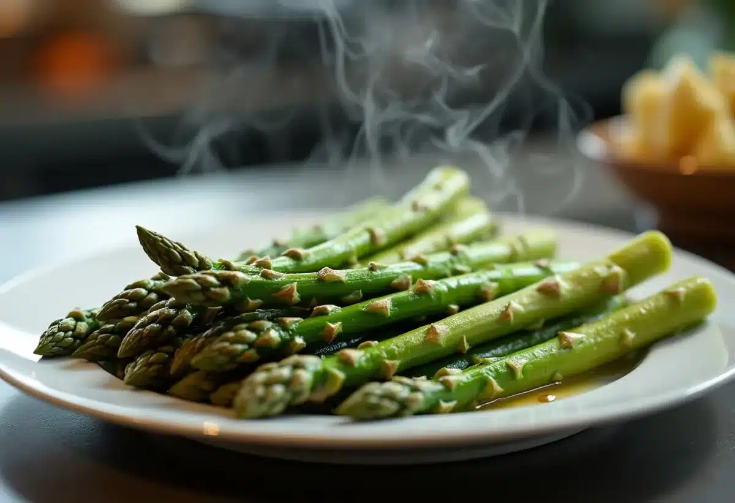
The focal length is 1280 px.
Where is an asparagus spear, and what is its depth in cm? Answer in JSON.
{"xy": [453, 331], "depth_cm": 41.9}
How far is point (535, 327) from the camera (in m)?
0.446
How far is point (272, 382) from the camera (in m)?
0.373
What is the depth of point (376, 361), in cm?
39.6
